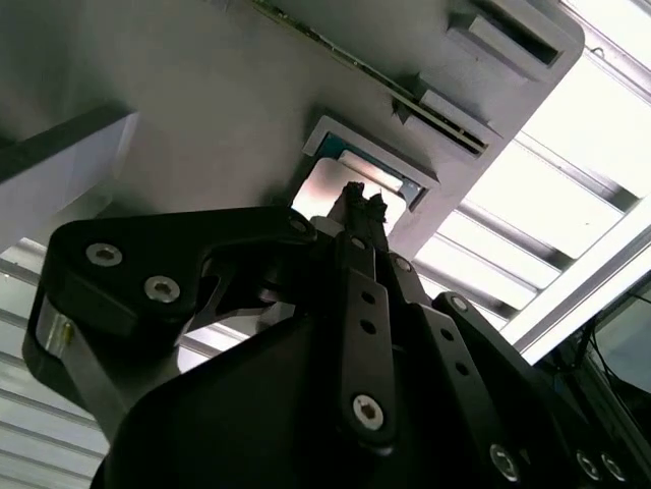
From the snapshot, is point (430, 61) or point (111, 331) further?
point (430, 61)

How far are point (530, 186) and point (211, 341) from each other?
197 mm

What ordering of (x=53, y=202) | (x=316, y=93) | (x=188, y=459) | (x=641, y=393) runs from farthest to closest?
(x=641, y=393) → (x=316, y=93) → (x=53, y=202) → (x=188, y=459)

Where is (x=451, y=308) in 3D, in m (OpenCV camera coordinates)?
(0.036, 0.019, 0.114)

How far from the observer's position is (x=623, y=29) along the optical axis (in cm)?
15.2

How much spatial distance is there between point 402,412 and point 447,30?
13.6 cm

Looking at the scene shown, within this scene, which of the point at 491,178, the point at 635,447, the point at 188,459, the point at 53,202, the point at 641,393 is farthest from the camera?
the point at 641,393

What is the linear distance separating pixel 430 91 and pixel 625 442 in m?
1.138

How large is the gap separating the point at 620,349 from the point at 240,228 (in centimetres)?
144.0

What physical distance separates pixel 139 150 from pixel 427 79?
12.7 cm

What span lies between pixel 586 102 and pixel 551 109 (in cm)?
1.4

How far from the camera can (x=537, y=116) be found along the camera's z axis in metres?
0.170

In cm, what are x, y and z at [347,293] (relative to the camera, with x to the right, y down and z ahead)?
(0.5, 1.1, 9.0)

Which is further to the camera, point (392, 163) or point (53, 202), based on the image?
point (392, 163)

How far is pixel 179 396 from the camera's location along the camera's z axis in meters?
0.059

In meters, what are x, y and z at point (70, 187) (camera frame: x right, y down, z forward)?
(-0.093, -0.020, 0.147)

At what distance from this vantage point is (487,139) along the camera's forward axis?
0.146 metres

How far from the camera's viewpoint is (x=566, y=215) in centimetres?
19.3

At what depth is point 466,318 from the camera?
0.110 metres

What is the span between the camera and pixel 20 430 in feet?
1.007

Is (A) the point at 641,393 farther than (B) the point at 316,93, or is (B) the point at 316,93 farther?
(A) the point at 641,393

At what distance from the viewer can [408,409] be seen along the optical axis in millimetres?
77

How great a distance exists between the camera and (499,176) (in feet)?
0.606
